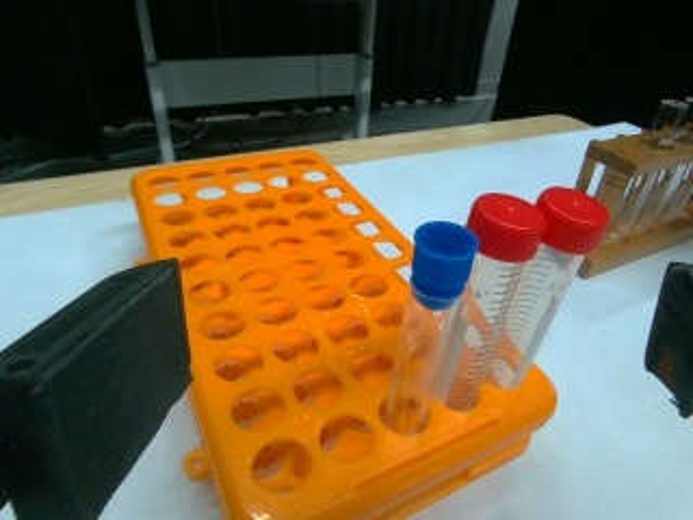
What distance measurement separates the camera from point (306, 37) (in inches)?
75.90

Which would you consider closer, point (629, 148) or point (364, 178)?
point (629, 148)

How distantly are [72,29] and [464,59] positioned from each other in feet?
6.08

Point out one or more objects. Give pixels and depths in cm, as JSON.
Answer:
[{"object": "orange rack", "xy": [271, 315], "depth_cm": 20.6}]

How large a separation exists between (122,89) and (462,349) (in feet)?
6.95

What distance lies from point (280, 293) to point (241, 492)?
90mm

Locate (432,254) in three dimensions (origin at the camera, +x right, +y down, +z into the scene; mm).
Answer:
(21, -1, 113)

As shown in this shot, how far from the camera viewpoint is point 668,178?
1.064ft

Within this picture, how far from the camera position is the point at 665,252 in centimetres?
34.7

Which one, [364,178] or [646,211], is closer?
[646,211]

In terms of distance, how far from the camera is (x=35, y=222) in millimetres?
332

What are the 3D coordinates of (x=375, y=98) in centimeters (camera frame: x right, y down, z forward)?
(15.0, -82.1, 237.7)

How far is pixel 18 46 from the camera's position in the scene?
56.29 inches

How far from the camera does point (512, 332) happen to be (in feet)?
0.52

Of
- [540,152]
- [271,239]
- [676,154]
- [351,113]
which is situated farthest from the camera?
[351,113]

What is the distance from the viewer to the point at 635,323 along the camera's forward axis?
0.28 metres

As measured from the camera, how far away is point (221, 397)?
16.4 cm

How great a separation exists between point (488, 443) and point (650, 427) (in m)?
0.11
